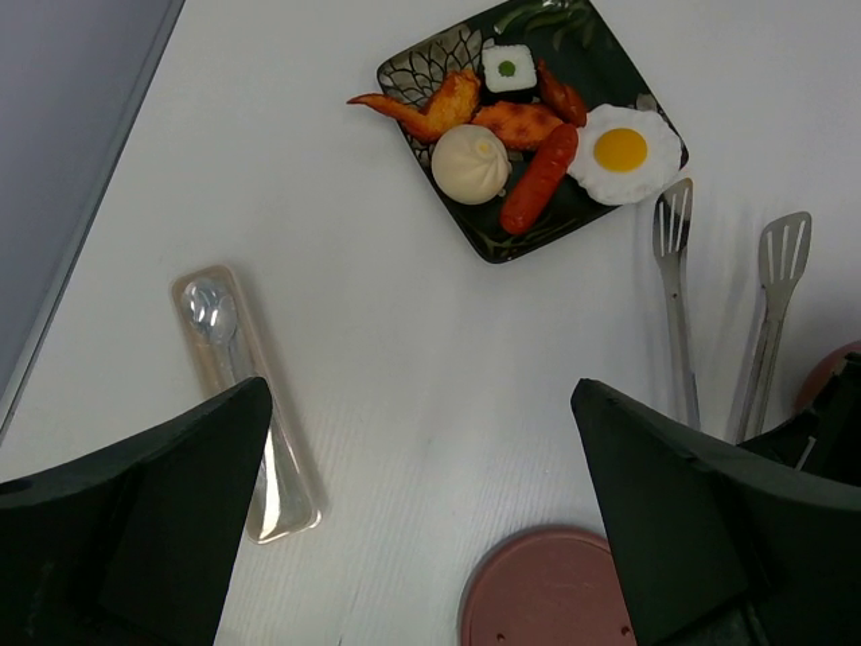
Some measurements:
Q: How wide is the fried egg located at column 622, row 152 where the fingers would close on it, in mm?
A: Looks like 76 mm.
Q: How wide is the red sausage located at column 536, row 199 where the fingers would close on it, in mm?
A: Looks like 27 mm.
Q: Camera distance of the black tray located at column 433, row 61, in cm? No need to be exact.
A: I'd say 42 cm.
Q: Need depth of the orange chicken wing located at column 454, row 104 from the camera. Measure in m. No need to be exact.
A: That's 0.41 m.
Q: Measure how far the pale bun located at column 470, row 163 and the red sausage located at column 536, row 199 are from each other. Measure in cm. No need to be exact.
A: Estimated: 6 cm.
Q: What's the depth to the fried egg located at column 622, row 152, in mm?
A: 404 mm.
